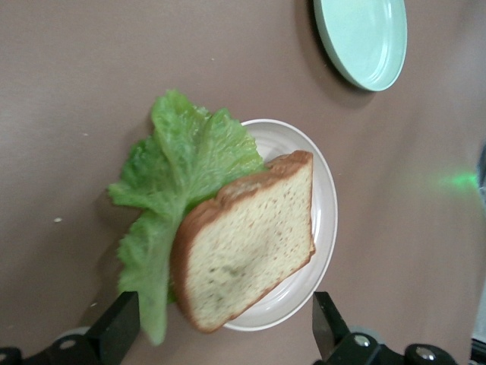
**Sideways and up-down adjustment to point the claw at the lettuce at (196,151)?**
1 inch left and 3 inches up

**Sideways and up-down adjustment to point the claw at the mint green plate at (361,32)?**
7 inches right and 10 inches up

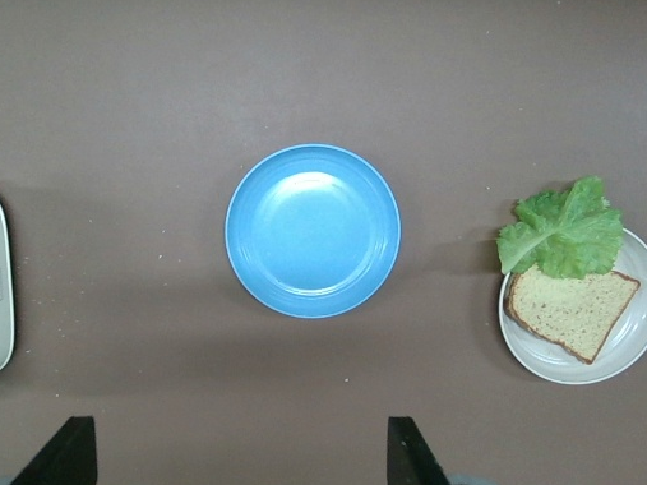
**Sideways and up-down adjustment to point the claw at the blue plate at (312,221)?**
2 inches right and 2 inches up

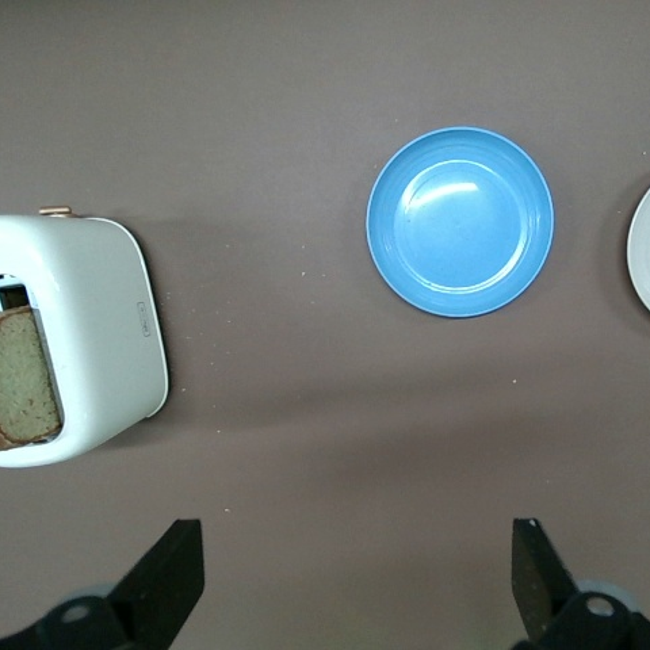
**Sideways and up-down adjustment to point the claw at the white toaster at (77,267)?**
11 inches left and 4 inches up

